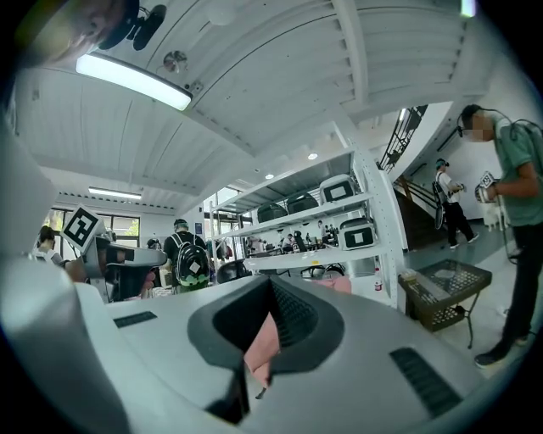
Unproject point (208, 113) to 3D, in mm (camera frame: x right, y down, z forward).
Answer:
(-837, -1346, 1335)

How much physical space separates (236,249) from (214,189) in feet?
13.292

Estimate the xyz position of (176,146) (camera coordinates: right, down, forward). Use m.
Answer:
(-1.603, -1.150, 1.710)

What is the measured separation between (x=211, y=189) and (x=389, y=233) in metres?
3.306

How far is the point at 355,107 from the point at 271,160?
1.579m

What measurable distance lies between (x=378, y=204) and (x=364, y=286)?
0.824 metres

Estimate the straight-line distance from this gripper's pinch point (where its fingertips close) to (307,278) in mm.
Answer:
3059

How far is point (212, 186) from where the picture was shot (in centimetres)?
295.2

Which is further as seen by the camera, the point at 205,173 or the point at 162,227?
the point at 162,227

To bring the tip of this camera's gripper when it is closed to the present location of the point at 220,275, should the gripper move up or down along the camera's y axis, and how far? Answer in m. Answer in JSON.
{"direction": "down", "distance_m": 0.418}

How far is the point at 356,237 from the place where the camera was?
3.190 ft

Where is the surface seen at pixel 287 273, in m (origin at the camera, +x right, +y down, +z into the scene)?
(0.286, 1.074, 2.204)

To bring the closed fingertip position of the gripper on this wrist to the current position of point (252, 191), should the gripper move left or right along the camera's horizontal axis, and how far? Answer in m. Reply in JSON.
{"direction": "left", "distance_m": 0.214}

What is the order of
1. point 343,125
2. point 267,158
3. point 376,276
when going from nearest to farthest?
1. point 376,276
2. point 343,125
3. point 267,158

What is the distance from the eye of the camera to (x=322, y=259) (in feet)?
3.175

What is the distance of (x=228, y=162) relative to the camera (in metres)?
2.486

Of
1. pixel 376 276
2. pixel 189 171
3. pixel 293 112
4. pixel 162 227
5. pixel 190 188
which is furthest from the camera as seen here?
pixel 162 227

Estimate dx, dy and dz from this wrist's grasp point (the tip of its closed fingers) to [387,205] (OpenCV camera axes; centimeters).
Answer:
(87.3, -12.0, 66.0)

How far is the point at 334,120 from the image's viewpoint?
4.654 feet

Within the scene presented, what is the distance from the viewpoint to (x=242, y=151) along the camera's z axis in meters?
1.974

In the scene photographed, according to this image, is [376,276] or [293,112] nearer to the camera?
[376,276]

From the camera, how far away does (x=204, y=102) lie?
1171 mm

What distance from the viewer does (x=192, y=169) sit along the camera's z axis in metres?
2.440

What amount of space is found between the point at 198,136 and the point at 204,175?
1.218 meters

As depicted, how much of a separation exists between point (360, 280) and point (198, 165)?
3.282 meters

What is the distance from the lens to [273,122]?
1.711 metres

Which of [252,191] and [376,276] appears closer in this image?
[376,276]
